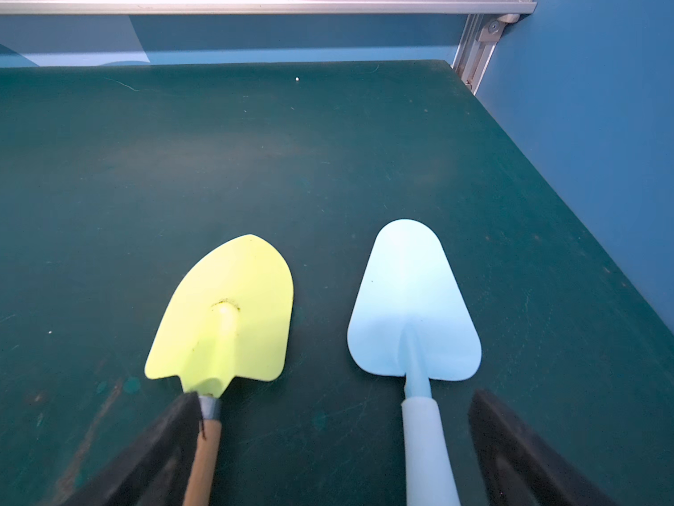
**In the actual world, point (379, 193) is how far from point (224, 356)?**
around 6.4 inches

**Is point (242, 314) nearer to the camera than point (379, 193), or the other way round?**
point (242, 314)

**How far away from the viewer does point (510, 68) sit?**
around 13.8 inches

